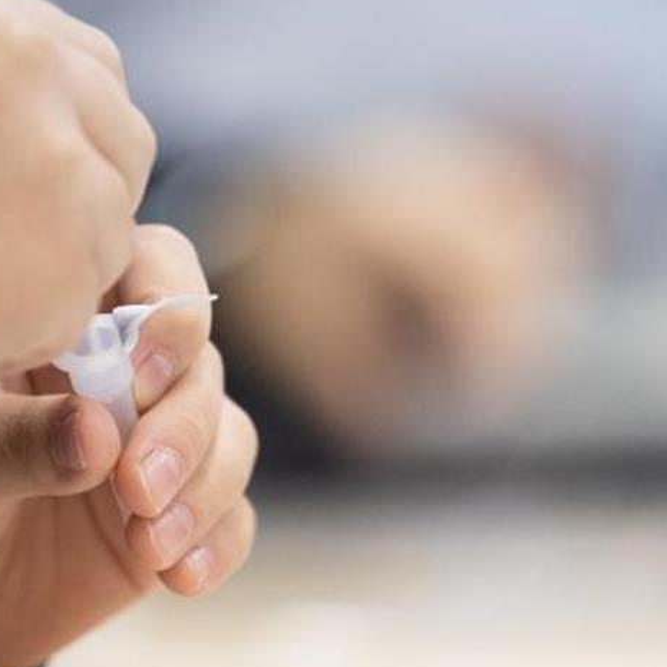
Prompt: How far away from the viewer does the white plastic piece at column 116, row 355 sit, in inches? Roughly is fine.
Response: 31 in.

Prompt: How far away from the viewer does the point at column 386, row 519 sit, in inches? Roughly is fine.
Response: 35 in.

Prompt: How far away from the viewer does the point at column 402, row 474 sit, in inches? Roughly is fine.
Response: 35 in.

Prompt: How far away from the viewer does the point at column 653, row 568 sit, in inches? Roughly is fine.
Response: 35 in.

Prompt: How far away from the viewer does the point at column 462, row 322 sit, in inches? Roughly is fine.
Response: 35 in.

